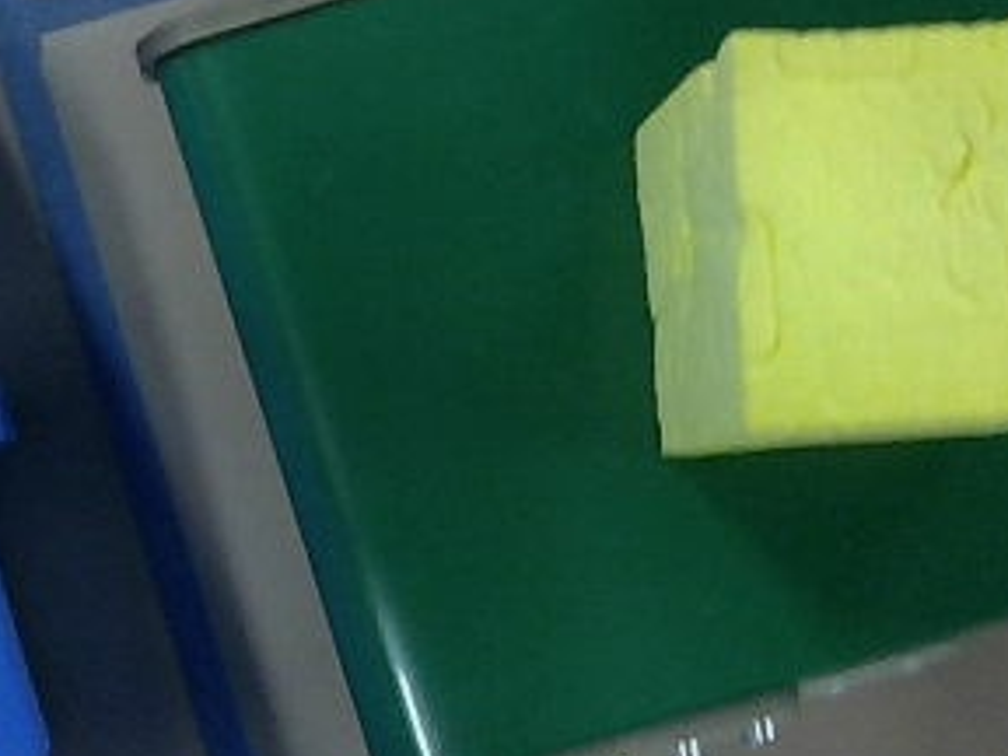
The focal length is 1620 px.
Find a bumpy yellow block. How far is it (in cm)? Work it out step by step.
Position in the image: (873, 204)
Opposite edges: (861, 34), (891, 435)
Apparent size = sqrt((891 - 861)**2 + (435 - 34)**2) = 402 px
Real size ~ 6.1 cm
Depth = focal length * real size / apparent size = 1620 * 6.1 / 402 = 24.6 cm
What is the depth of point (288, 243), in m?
0.30
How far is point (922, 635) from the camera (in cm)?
30.5
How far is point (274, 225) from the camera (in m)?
0.30
